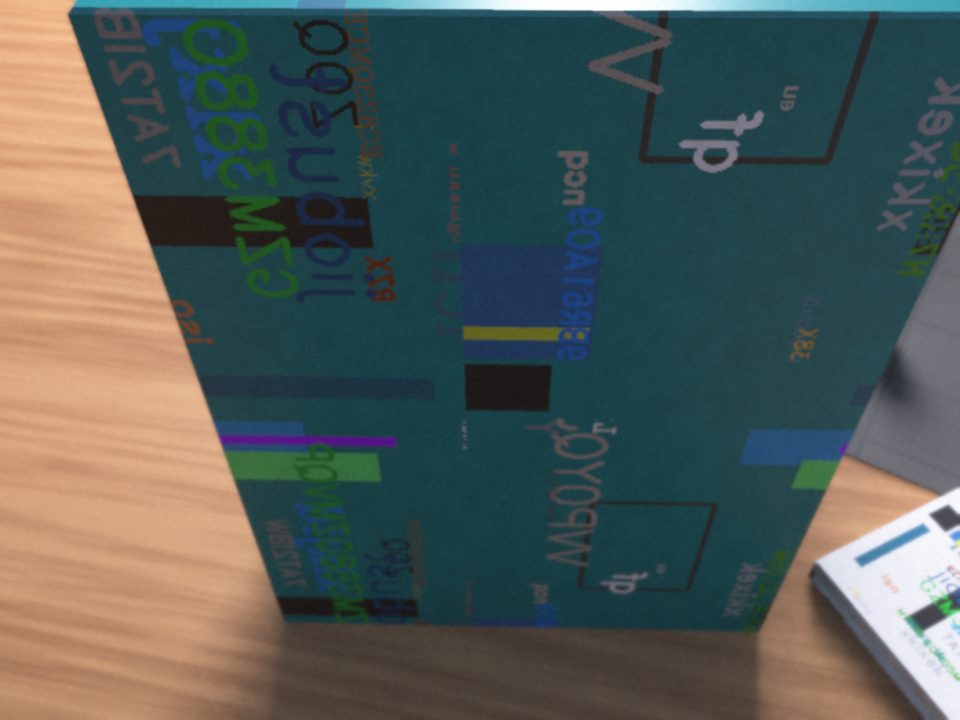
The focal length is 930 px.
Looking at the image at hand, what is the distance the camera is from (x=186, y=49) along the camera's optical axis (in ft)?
0.50

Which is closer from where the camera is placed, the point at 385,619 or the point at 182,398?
the point at 385,619

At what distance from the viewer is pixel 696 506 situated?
247 millimetres

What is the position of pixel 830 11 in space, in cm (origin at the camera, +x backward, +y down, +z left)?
(-14.5, -5.4, -5.5)

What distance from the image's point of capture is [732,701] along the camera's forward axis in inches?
11.25

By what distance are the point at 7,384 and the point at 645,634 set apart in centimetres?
26.7

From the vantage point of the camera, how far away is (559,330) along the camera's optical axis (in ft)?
0.65

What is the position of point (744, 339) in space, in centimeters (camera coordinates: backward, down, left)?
(-19.9, -0.4, -5.7)

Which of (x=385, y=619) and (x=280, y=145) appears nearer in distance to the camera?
(x=280, y=145)

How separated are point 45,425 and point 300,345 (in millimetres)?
205

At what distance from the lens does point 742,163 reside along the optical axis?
165 mm

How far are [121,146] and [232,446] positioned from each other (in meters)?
0.09

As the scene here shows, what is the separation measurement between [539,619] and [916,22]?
0.689 feet

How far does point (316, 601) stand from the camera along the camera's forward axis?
29.2 centimetres

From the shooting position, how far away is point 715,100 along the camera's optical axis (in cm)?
15.6

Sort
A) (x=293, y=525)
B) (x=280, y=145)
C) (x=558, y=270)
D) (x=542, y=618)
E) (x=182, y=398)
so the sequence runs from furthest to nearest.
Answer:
(x=182, y=398)
(x=542, y=618)
(x=293, y=525)
(x=558, y=270)
(x=280, y=145)

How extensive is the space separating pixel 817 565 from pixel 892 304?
0.14m

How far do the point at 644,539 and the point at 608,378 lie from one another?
7.0cm

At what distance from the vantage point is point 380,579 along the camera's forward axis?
28.1 cm

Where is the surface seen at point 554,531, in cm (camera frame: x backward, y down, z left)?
(-25.8, 4.8, -2.1)

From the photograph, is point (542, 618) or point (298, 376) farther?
point (542, 618)

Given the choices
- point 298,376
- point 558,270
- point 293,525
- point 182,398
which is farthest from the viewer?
point 182,398

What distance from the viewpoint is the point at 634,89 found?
0.508 feet
